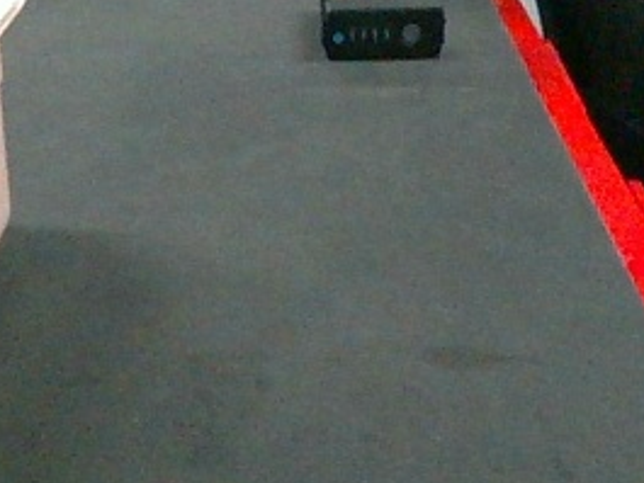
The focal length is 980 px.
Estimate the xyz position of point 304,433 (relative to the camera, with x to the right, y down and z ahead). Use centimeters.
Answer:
(-0.8, 8.3, 41.9)

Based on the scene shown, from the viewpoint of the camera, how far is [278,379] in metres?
0.45

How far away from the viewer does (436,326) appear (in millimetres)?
489

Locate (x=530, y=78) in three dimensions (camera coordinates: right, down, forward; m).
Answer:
(0.167, -0.131, 0.794)

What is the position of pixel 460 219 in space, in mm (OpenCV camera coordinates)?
(82, -13, 588)

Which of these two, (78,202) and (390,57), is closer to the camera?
(78,202)

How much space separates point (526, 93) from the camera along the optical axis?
766 mm

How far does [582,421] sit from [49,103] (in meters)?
0.47

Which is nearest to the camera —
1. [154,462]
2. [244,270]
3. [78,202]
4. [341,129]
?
[154,462]

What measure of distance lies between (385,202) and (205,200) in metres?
0.11

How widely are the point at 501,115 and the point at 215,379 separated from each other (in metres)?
0.37

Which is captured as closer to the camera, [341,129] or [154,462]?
[154,462]

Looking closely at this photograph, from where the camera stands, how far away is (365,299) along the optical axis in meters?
0.51

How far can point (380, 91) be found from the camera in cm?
76.5

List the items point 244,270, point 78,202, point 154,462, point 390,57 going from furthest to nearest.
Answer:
1. point 390,57
2. point 78,202
3. point 244,270
4. point 154,462

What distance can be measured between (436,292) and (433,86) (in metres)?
0.30

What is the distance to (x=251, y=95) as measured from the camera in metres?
0.75

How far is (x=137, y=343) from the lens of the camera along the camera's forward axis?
0.47 metres

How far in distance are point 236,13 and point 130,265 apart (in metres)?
0.45

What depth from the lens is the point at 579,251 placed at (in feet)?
1.84

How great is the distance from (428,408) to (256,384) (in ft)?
0.26

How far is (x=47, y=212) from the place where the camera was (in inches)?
22.81

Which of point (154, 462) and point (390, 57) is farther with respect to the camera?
point (390, 57)
